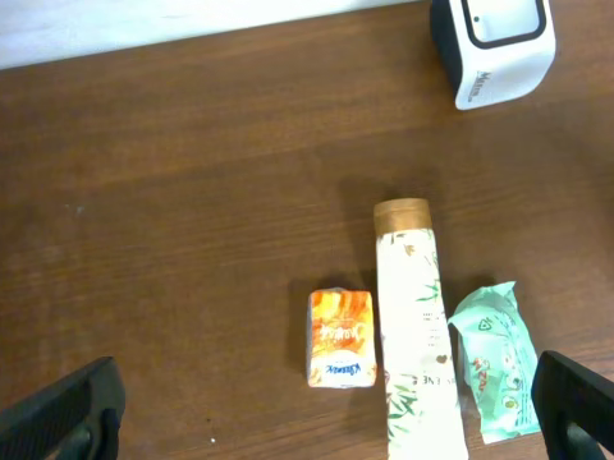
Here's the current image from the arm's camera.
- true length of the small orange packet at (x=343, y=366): 7.8 cm.
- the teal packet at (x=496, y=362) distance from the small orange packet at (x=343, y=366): 11.8 cm.
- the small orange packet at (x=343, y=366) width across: 5.1 cm.
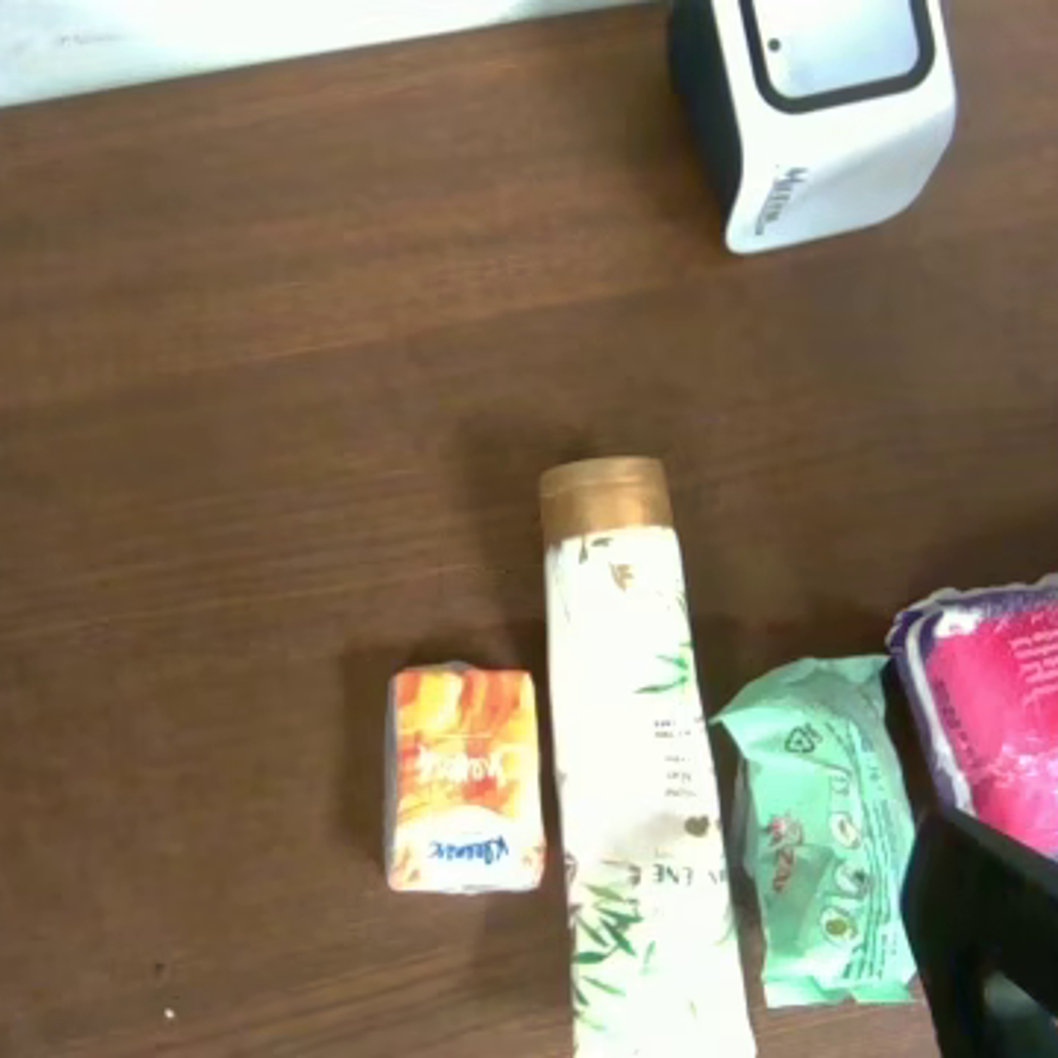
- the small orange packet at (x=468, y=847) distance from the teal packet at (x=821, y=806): 11.9 cm.
